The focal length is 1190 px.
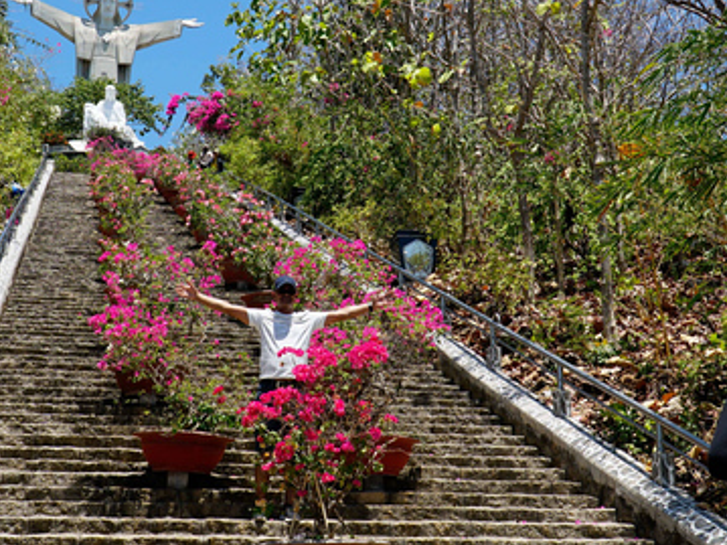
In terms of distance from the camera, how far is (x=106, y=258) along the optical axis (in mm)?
12102

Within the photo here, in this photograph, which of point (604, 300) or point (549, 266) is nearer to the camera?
point (604, 300)

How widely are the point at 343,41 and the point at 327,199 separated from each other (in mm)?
3021

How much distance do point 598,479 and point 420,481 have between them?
1413mm

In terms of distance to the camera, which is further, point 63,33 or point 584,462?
point 63,33

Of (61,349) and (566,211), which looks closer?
(61,349)

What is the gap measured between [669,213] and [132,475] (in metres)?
5.23

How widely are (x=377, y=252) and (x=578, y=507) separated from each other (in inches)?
310

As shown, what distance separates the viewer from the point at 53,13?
3371 centimetres

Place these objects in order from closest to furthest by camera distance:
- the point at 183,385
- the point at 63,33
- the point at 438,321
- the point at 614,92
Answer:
the point at 183,385, the point at 438,321, the point at 614,92, the point at 63,33

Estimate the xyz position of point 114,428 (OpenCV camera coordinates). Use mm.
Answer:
(-1989, 1240, 9564)

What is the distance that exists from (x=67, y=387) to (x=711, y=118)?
5858mm

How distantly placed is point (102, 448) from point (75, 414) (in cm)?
77

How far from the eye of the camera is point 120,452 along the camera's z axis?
9.12m

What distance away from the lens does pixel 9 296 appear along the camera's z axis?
522 inches

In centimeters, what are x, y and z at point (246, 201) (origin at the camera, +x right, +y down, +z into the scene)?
(-162, -98, 1628)

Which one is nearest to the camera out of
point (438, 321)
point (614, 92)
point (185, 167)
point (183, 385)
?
point (183, 385)

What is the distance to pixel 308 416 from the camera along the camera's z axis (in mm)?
7313

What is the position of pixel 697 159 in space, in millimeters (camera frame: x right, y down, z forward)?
(2509, -853, 8861)

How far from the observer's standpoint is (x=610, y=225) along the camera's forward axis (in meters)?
12.1

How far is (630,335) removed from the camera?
12.1 metres

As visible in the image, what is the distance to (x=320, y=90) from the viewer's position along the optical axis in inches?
749

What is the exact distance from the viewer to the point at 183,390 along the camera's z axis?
29.1 feet
